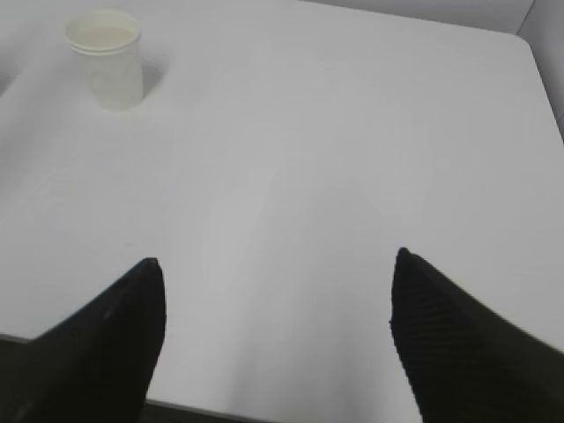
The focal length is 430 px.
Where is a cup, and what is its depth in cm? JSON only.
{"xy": [105, 58], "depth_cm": 42.1}
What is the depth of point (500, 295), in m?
0.383
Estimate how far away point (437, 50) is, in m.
0.607
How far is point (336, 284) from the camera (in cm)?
37.3
